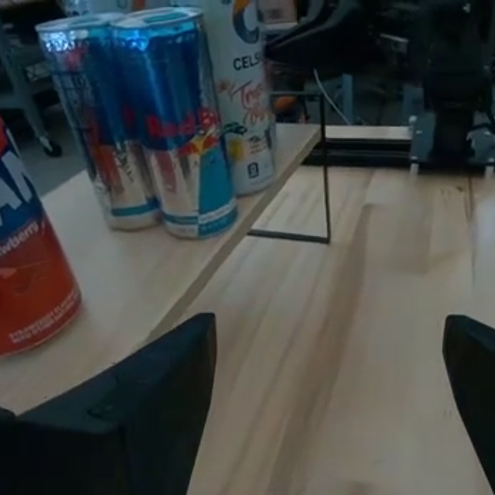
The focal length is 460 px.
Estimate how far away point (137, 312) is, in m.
0.26
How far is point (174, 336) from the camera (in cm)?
8.9
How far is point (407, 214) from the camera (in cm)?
60.8
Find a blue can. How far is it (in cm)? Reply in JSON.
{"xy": [160, 34], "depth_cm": 23.7}
